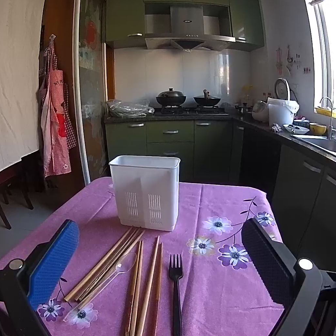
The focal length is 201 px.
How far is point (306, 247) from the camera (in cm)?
76.2
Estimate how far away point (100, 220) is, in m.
0.486
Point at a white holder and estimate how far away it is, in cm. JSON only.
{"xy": [145, 191], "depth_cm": 41.4}
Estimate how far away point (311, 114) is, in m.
1.290
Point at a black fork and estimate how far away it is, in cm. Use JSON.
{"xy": [175, 294], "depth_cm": 27.8}
